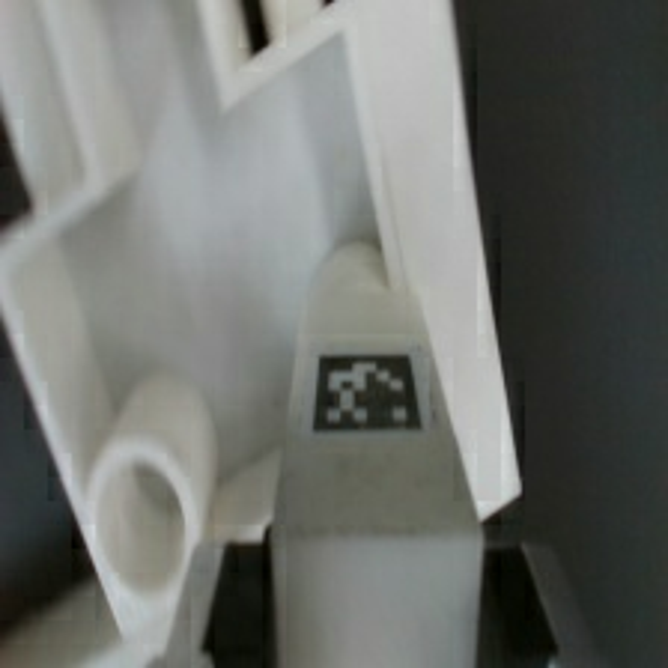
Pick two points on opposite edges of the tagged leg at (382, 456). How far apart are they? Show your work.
Real size ≈ 2.8 cm
Endpoints: (284, 456), (460, 456)
Size in the image = 460 - 284 = 176 px
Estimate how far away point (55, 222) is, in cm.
12.5
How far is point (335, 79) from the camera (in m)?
0.142
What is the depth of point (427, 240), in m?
0.124
